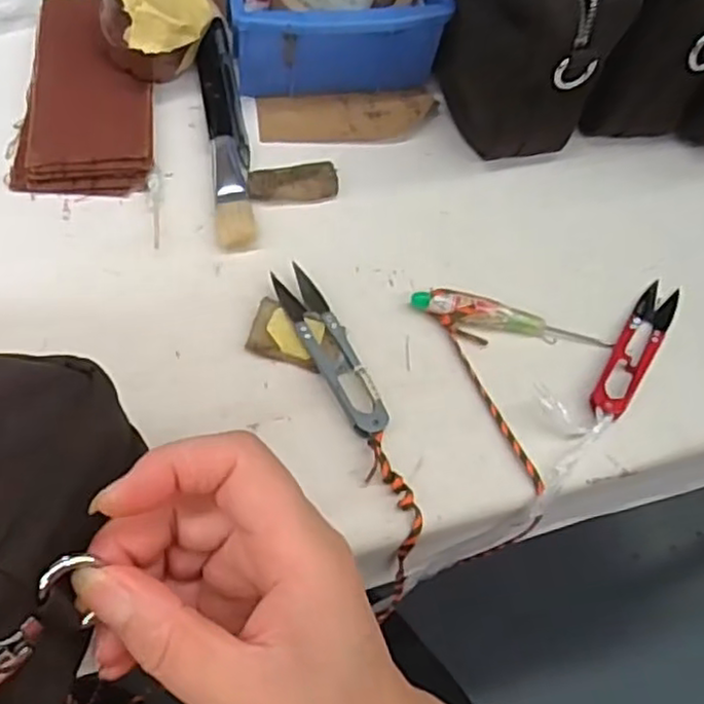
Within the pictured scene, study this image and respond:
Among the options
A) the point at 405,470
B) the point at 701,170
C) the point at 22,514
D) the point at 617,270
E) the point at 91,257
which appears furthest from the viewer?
the point at 701,170

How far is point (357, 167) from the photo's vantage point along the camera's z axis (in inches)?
17.14

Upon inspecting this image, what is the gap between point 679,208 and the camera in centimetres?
46.2

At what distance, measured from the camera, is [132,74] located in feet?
1.44

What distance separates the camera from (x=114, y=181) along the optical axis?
0.41 metres

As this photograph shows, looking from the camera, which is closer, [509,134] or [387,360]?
[387,360]

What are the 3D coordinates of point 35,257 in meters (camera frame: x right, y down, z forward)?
(-0.176, -0.052, 0.386)

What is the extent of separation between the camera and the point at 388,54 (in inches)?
17.96

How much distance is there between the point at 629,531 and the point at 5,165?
114.6cm

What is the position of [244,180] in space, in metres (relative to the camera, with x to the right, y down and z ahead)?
(-0.063, -0.099, 0.416)

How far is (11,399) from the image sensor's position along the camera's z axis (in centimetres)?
23.8

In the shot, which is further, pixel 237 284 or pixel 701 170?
pixel 701 170

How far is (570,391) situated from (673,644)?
1.07 metres

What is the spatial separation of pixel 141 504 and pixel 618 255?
0.33 m

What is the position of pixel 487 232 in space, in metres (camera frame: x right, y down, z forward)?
(0.079, -0.070, 0.438)

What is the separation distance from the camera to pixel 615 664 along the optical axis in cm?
128.3

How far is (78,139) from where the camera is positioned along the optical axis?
16.18 inches

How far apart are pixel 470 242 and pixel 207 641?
29.6cm

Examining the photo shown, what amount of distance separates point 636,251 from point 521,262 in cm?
6.8

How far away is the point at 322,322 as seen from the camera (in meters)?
0.38

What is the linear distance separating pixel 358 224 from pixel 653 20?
0.20m

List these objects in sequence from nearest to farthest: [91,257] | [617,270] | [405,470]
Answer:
1. [405,470]
2. [91,257]
3. [617,270]

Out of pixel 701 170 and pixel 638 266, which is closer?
pixel 638 266
